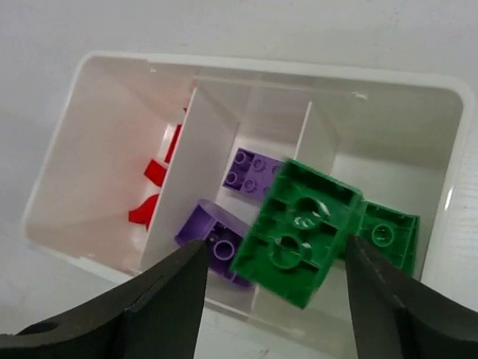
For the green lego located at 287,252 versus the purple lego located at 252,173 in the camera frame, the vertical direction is down.
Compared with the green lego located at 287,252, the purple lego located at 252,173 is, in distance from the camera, farther.
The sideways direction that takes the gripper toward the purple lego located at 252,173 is left.
